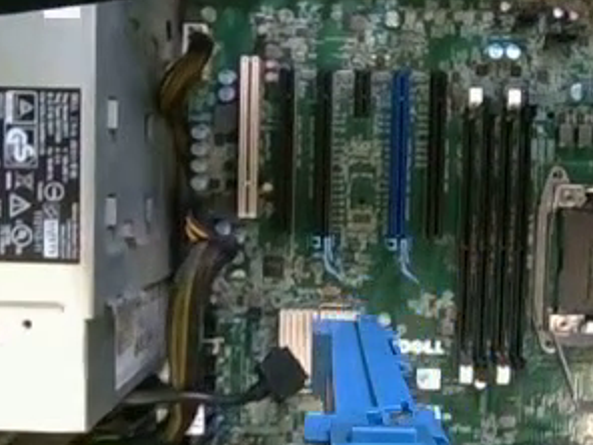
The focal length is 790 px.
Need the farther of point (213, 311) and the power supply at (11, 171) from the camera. point (213, 311)
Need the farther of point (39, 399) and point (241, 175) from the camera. point (241, 175)
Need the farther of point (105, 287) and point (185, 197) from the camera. point (185, 197)
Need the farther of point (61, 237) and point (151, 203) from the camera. point (151, 203)
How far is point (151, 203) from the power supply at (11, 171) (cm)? about 10.0 cm
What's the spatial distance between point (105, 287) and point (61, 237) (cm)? about 2.8 cm
